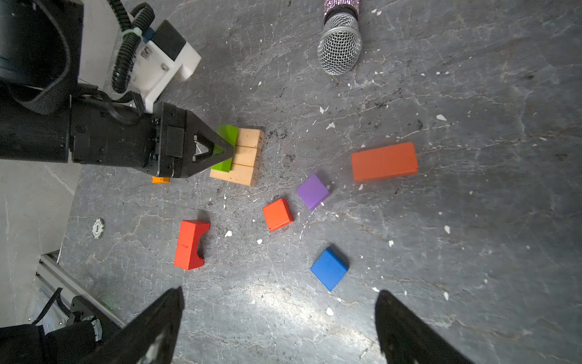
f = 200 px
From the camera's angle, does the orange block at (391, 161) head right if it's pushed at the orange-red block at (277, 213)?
no

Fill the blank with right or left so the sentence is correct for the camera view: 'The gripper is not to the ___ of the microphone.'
right

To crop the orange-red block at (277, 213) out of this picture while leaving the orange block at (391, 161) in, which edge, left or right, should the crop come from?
left

